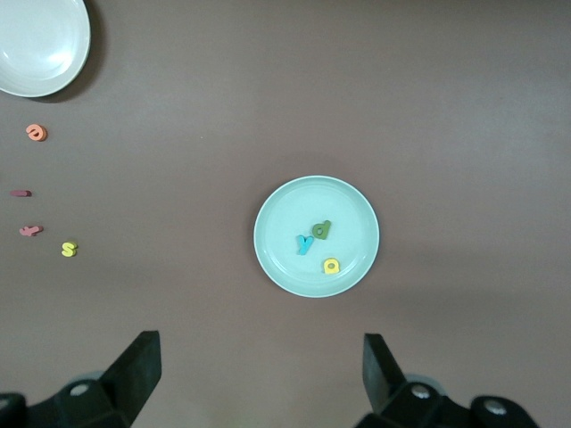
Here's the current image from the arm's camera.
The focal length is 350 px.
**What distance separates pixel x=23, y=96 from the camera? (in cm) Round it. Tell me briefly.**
Pixel x=23, y=96 is at a depth of 55 cm.

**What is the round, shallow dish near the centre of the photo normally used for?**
It is normally used for serving or holding food.

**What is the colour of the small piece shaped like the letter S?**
Yellow

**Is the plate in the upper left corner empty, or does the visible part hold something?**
The visible part is empty

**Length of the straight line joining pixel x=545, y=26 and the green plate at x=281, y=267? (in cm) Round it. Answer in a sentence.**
The straight-line distance between pixel x=545, y=26 and the green plate at x=281, y=267 is 54 cm.

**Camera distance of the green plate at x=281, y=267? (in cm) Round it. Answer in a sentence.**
As far as I can tell, the green plate at x=281, y=267 is 57 cm from the camera.

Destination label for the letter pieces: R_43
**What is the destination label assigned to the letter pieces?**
R_43

